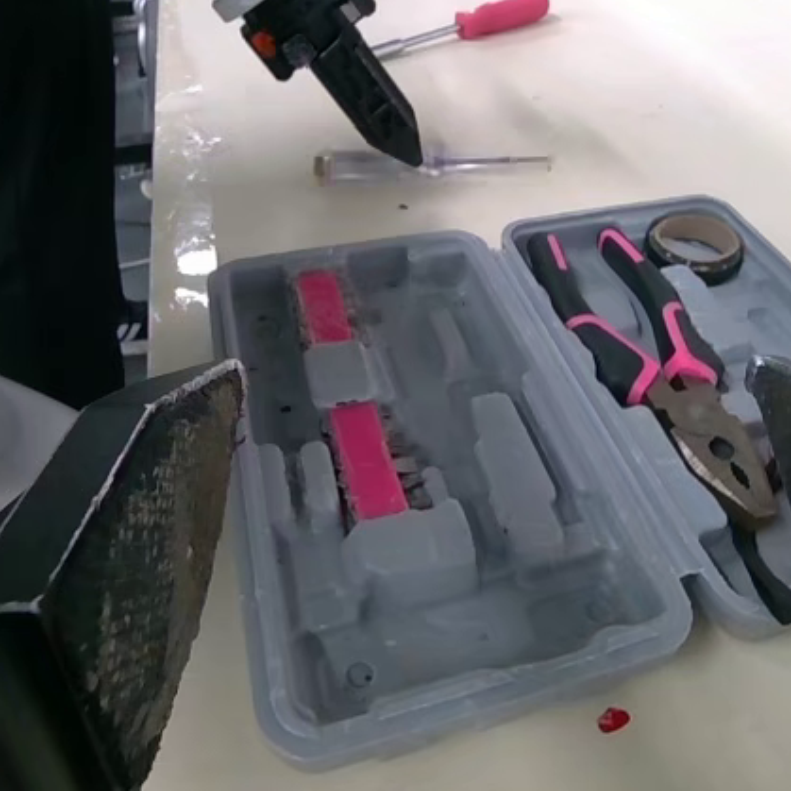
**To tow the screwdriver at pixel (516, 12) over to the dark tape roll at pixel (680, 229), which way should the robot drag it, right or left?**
right

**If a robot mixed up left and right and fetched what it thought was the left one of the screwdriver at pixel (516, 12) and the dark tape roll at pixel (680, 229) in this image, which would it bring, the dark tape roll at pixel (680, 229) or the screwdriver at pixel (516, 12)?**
the dark tape roll

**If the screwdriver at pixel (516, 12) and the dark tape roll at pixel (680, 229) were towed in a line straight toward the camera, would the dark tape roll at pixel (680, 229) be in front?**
yes

